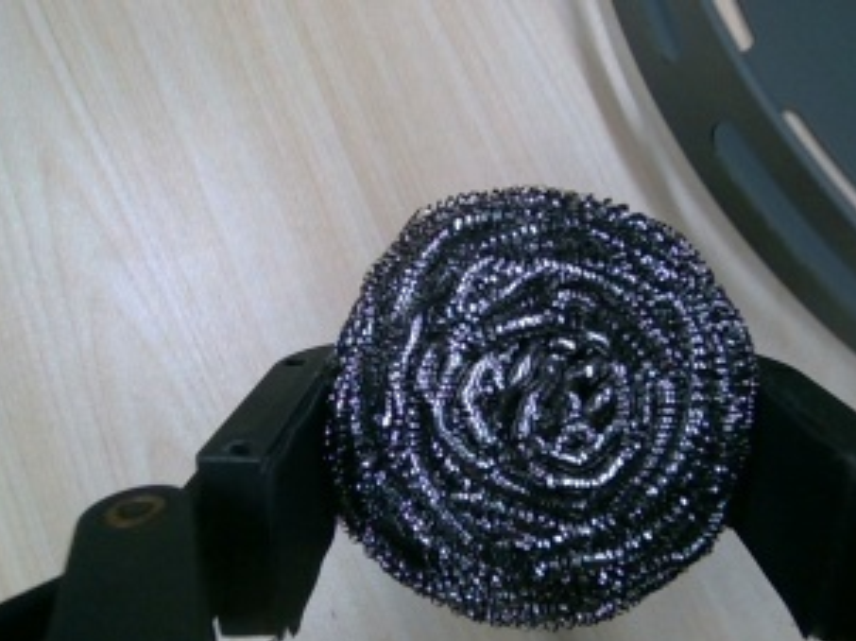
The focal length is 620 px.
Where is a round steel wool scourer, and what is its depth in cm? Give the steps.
Location: (545, 392)
Edge pixels: (509, 625), (571, 193)
Size in pixels = sqrt((571 - 509)**2 + (625 - 193)**2) = 436 px
Real size ~ 4.9 cm
Depth = focal length * real size / size in pixels = 620 * 4.9 / 436 = 7.0 cm
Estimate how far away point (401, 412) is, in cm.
6.7
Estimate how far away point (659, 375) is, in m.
0.07
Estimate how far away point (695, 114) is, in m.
0.16
